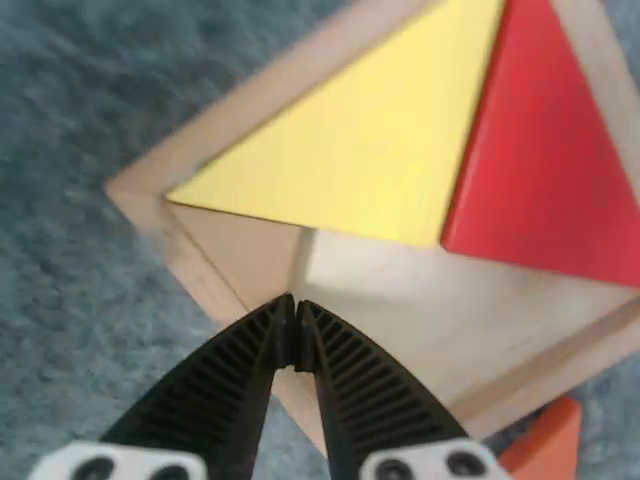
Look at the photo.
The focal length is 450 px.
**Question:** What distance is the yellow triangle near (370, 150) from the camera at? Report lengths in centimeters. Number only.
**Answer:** 11.4

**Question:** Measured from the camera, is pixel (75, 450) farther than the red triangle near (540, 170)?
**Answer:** No

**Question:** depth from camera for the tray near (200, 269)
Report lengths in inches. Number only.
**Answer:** 4.8

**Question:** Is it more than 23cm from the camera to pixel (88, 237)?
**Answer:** No

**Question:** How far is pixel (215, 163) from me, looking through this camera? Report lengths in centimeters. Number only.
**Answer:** 11.2

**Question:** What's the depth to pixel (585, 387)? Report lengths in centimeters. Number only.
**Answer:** 14.8

